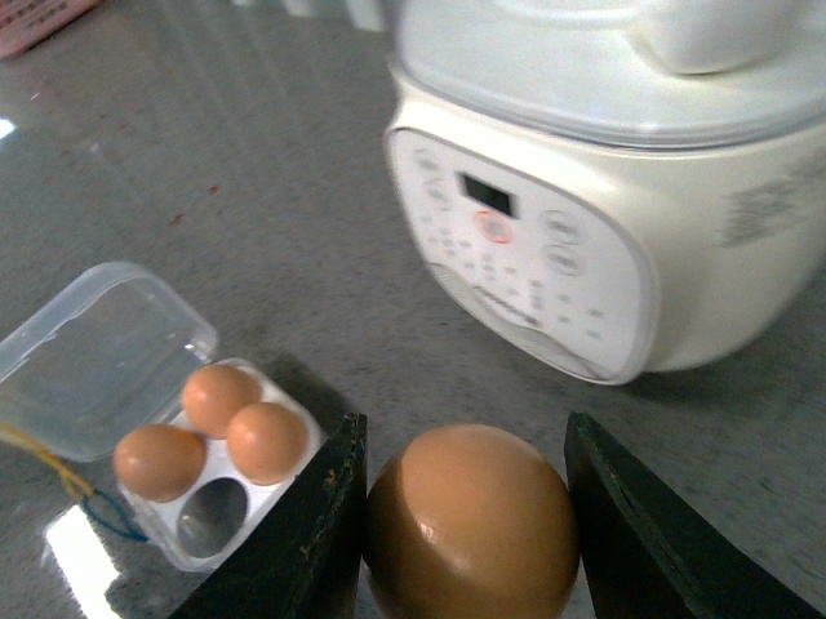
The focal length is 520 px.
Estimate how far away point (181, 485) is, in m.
0.28
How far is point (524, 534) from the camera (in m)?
0.08
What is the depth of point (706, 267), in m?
0.18
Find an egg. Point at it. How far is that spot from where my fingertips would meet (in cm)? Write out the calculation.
Where the fingertips would meet: at (454, 431), depth ≈ 10.0 cm
Egg: at (470, 524), depth ≈ 8.0 cm
Forward = object depth - fingertip depth = 8.0 - 10.0 = -2.0 cm
Right of the fingertips ≈ 0.1 cm
Down from the fingertips ≈ 1.0 cm
Distance = √(forward² + right² + down²) = √((-2.0)² + 0.1² + 1.0²) = 2.2 cm
